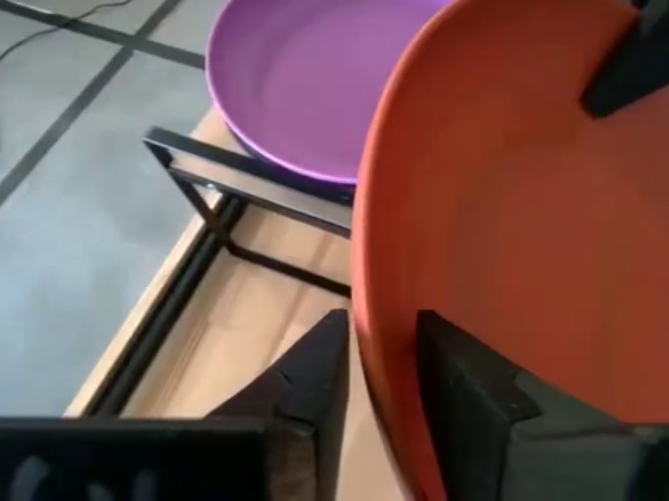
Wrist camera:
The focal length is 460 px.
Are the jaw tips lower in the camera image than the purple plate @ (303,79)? Yes
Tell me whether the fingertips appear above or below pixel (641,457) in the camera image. Above
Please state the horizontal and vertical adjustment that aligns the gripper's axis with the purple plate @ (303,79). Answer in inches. 1.5 inches to the left; 2.3 inches up
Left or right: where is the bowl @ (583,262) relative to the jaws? Right
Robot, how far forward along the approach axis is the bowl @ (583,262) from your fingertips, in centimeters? 5.2 centimeters
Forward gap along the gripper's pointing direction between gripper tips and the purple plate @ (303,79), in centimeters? 21.8 centimeters
